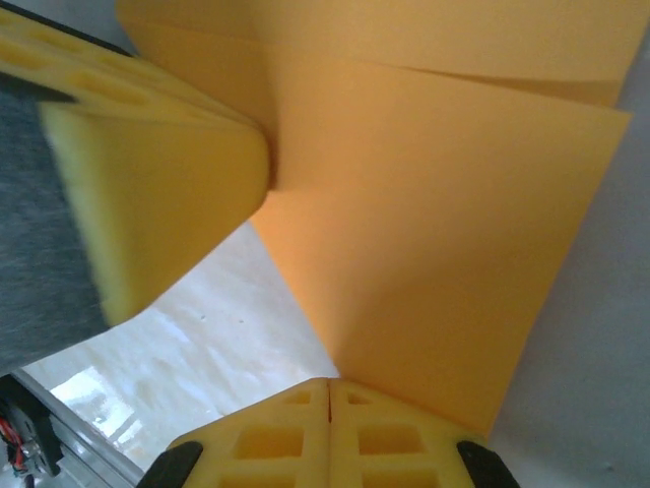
i need the depth for the point at (538,443)
Use cm. Roughly is fine.
Answer:
7
Tell me the distance from the camera to the point at (412,328). Use cm. Roughly is fine.
Answer:
8
Please report the distance between the lens and the point at (340,48). Use cm. Roughly is fine.
Answer:
7
The point at (197,230) and the point at (161,330): which one is nearer to the camera?
Answer:
point at (197,230)
Judging from the image, how far is the point at (538,443) from the point at (126,336)? Use cm. Roughly is fine.
Answer:
14
I need to know: is the point at (188,252) nearer the camera than the point at (126,336) is?
Answer:
Yep
how far apart the point at (161,330) and the point at (340,48)
Use cm. Roughly is fine.
Answer:
11
Any idea how far the point at (412,328) is from the point at (197,230)? Use cm. Roughly is fine.
Answer:
4
